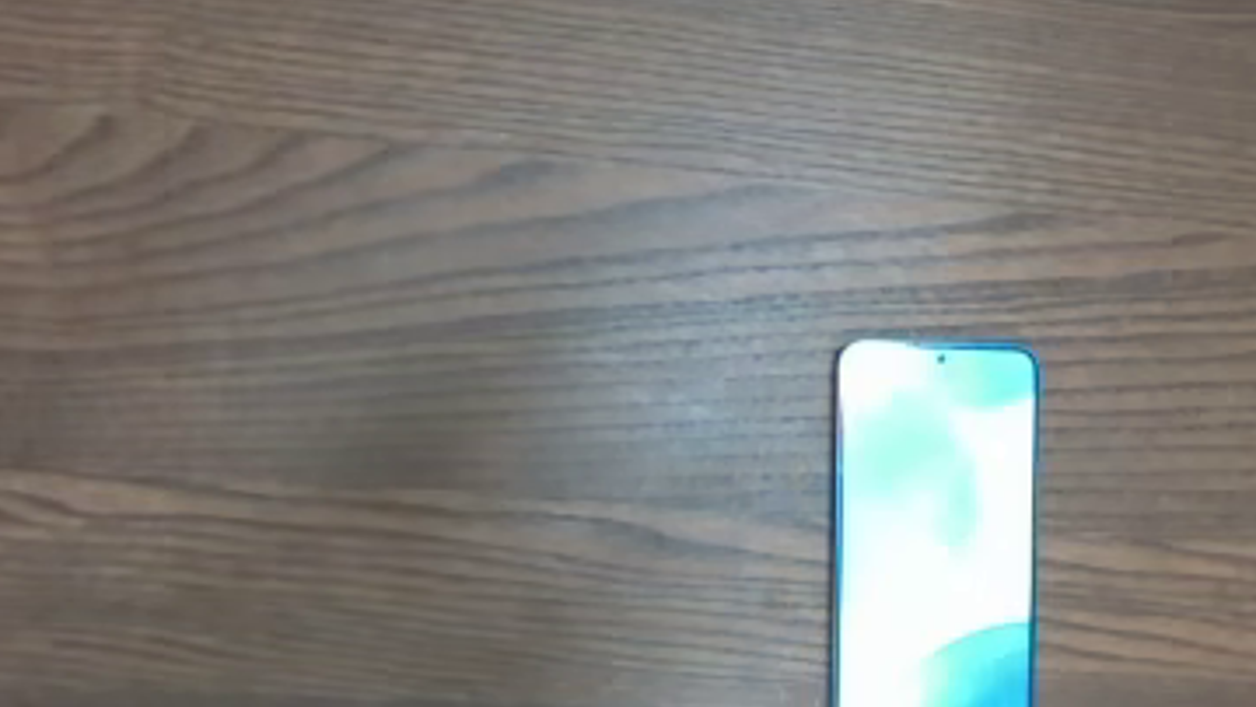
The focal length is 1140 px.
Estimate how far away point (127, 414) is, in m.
0.383
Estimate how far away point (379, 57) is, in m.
0.394
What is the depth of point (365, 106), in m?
0.394
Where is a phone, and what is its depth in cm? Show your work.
Location: (928, 397)
Edges: (837, 558), (1033, 561)
Size in pixels = sqrt((1033 - 837)^2 + (561 - 558)^2) = 196 px
Real size: about 7.3 cm
Distance = focal length * real size / size in pixels = 1140 * 7.3 / 196 = 42.5 cm
